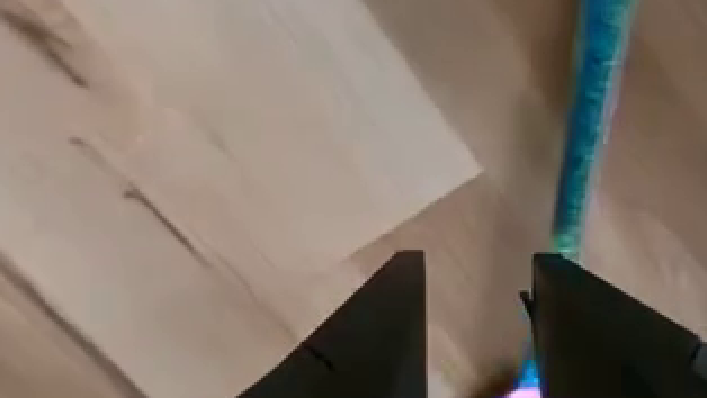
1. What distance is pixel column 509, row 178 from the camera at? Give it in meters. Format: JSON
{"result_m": 0.135}
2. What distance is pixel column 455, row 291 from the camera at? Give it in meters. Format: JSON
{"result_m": 0.145}
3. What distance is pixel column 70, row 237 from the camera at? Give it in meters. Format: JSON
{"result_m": 0.153}
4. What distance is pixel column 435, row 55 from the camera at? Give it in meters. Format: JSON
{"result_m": 0.128}
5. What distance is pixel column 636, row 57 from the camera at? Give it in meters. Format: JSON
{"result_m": 0.123}
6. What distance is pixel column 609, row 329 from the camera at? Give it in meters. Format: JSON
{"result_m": 0.076}
